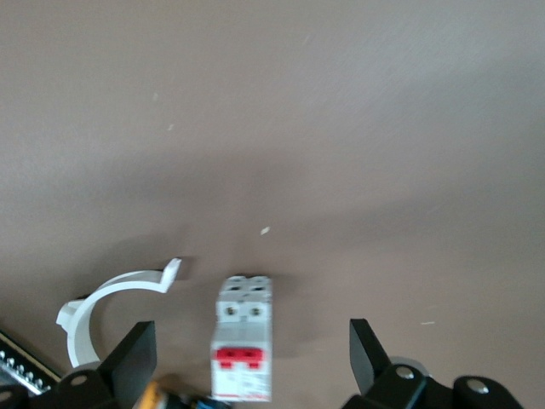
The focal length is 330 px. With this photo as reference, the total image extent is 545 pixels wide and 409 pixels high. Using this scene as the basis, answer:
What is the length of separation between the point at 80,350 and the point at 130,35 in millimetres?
245

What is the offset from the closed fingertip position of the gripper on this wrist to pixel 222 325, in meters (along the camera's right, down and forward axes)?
(-0.024, 0.022, 0.059)

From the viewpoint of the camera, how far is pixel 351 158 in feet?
0.796

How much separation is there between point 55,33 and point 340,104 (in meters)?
0.203

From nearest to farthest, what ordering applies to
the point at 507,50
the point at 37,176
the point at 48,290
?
1. the point at 507,50
2. the point at 37,176
3. the point at 48,290

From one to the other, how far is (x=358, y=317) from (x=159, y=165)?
0.199 meters

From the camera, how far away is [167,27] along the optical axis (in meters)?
0.224

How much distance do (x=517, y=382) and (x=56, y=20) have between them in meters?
0.459

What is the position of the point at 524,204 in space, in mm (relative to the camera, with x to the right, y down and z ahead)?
(190, -1, 249)

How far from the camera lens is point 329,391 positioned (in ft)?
0.947

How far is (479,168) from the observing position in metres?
0.243

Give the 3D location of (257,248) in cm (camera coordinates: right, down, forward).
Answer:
(-1.3, 3.3, 25.9)

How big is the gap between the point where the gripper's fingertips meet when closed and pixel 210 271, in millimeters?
108

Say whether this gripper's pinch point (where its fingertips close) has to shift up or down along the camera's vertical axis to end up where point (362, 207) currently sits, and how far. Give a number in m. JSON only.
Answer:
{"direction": "up", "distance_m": 0.059}

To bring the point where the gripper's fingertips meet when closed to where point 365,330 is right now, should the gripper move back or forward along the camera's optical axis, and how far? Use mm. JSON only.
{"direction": "back", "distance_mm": 29}

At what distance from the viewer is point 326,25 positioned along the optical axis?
0.223m

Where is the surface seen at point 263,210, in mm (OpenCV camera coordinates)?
(-8, 4, 252)

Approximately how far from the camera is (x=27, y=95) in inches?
9.20

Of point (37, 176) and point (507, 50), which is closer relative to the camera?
point (507, 50)

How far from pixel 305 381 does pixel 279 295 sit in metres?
0.086

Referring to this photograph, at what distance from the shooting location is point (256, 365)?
0.677ft

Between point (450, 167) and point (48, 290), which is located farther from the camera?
point (48, 290)

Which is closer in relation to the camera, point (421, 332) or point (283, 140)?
point (283, 140)

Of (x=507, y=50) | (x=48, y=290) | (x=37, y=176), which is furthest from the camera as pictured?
(x=48, y=290)

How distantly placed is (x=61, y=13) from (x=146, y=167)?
0.116m

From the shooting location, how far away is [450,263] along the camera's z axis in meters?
0.260

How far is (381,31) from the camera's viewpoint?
0.732ft
